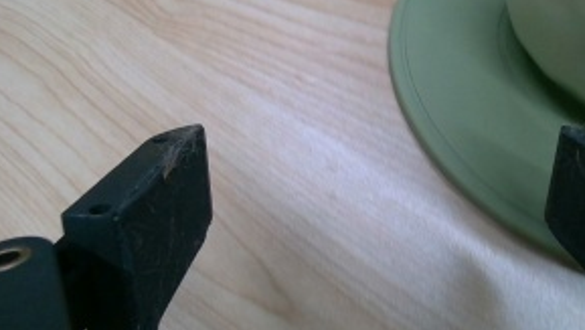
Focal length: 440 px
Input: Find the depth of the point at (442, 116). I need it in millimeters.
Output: 134
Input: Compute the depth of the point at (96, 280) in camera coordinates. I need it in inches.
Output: 3
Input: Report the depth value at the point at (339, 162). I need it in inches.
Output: 5
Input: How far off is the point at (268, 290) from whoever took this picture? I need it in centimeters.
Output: 12
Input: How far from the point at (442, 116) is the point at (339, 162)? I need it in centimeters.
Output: 4
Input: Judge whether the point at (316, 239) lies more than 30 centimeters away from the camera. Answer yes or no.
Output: no
